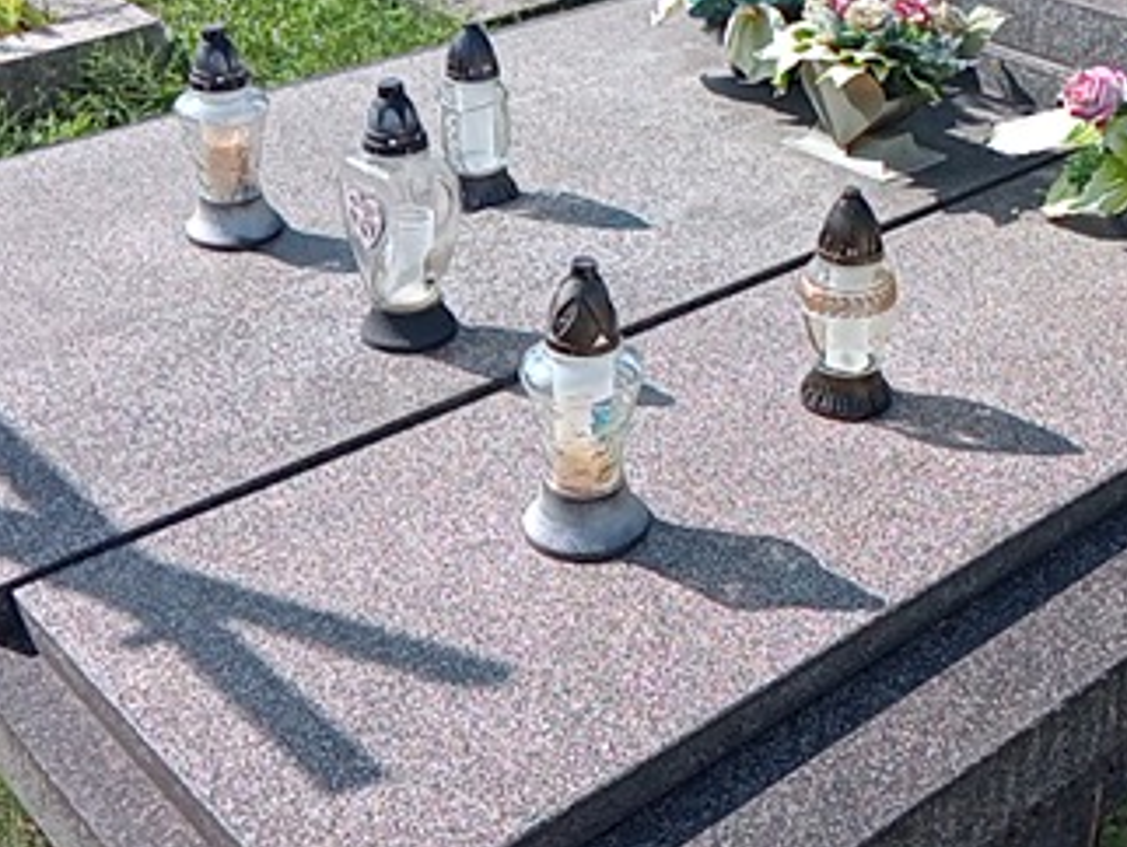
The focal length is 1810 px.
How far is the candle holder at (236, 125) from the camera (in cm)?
258.8
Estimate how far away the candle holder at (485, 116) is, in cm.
269.2
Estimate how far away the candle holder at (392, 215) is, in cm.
219.2
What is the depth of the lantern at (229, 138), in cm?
258.8
